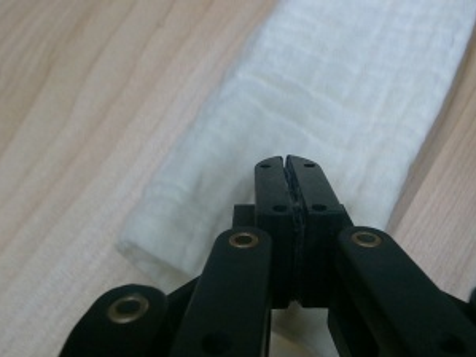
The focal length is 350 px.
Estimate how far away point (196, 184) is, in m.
0.125
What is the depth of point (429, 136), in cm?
13.0
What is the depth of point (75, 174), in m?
0.127
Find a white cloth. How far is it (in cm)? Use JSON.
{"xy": [330, 93], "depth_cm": 13.5}
